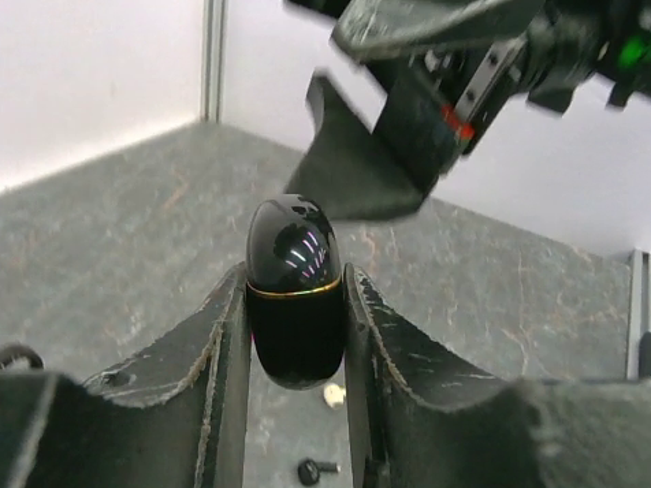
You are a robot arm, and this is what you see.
nearest pick (point x=648, y=357, the charging case at pixel x=293, y=293): The charging case at pixel x=293, y=293.
deeper object, point x=73, y=10 vs point x=617, y=95: Point x=73, y=10.
the charging case at pixel x=293, y=293 → point x=317, y=434 length: 32.7 cm.
farther of point x=317, y=434 and point x=323, y=358: Point x=317, y=434.
3D distance between point x=73, y=10 and point x=617, y=95: 65.7 cm.
